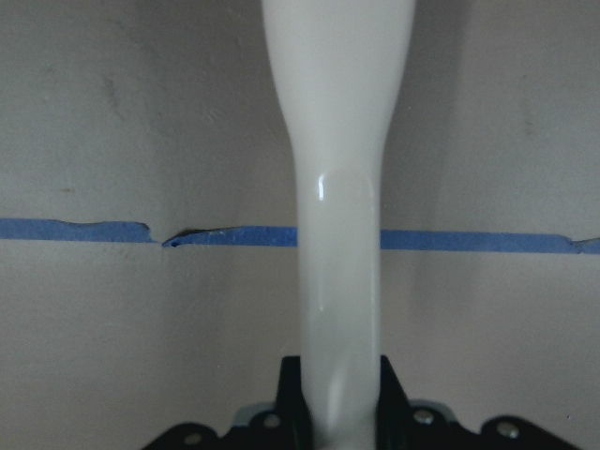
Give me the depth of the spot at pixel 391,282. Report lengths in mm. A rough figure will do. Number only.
208
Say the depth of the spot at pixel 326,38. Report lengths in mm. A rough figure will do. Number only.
111
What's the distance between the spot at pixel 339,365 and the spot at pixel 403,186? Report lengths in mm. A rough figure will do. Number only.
92
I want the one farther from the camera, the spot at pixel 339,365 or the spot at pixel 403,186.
spot at pixel 403,186
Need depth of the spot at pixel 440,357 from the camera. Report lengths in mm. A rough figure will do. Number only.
231
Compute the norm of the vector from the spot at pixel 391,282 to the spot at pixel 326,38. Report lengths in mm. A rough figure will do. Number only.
128
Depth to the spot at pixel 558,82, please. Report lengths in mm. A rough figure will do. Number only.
171
